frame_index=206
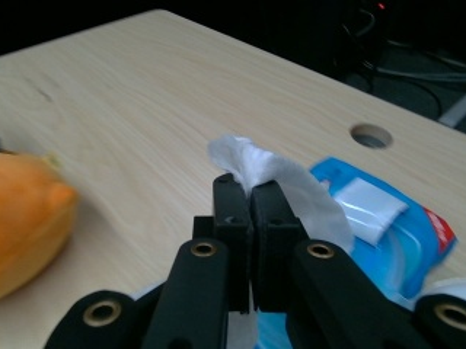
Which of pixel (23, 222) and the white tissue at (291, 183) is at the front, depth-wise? the white tissue at (291, 183)
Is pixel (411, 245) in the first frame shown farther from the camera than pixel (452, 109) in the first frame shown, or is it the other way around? pixel (452, 109) in the first frame shown
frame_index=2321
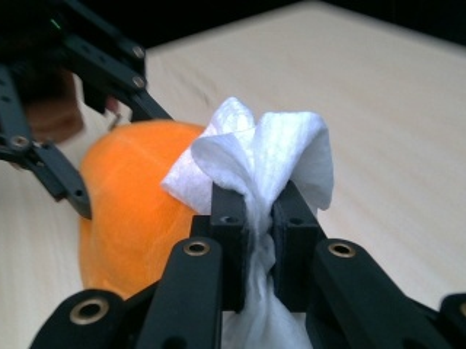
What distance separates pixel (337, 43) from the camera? 48.9 cm
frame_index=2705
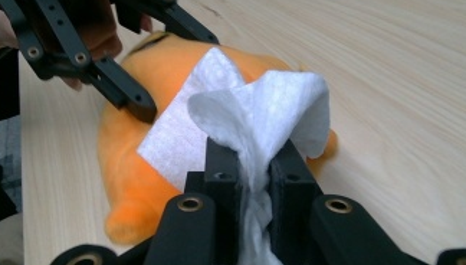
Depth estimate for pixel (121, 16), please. 21.7 cm
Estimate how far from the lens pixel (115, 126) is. 16.4 cm
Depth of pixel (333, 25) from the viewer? 32.7 cm
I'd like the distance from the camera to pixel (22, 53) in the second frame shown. 16.0 cm
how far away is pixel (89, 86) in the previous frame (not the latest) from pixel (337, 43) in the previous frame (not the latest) 41.6 cm
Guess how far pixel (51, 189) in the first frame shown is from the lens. 21.7 cm
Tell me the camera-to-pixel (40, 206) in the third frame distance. 23.8 cm
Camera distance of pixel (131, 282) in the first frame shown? 25.0 cm
